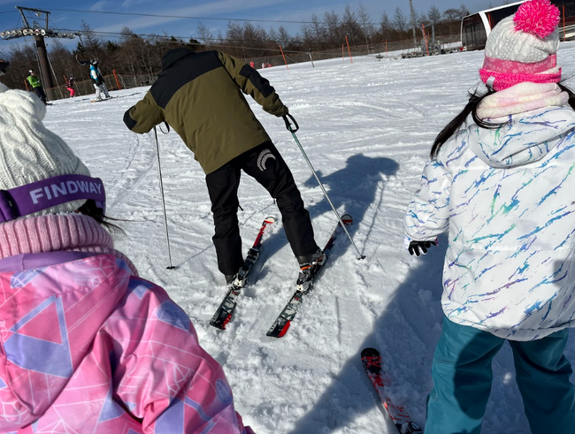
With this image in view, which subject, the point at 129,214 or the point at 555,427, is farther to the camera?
the point at 129,214

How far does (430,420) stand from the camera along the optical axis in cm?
158

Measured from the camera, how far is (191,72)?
2.76 metres

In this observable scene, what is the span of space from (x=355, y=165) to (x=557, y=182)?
4.31 meters

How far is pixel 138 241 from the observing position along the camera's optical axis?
4070mm

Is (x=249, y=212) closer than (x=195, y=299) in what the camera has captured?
No

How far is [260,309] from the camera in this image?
9.44 ft

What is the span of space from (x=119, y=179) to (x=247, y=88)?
4142mm

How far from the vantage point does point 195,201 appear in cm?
505

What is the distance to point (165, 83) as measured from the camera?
2.80 m

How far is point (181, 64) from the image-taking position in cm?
278

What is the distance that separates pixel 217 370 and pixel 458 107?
788 cm

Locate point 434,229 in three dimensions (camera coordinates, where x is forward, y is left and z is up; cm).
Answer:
(164, -60, -5)

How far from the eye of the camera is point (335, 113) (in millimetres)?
8906

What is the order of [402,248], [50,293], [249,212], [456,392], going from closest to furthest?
[50,293], [456,392], [402,248], [249,212]

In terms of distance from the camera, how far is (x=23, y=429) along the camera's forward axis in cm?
91

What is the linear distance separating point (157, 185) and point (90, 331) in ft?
17.3

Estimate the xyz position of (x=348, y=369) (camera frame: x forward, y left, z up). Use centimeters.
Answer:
(229, -34, -86)

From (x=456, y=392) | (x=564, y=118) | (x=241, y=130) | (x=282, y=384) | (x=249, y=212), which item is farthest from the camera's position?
(x=249, y=212)

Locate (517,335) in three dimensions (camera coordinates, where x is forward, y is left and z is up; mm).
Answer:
(1407, -802, -412)

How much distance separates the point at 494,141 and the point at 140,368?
1175 mm

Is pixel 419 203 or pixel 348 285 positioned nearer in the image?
pixel 419 203

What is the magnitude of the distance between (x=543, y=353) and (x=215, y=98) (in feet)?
7.68
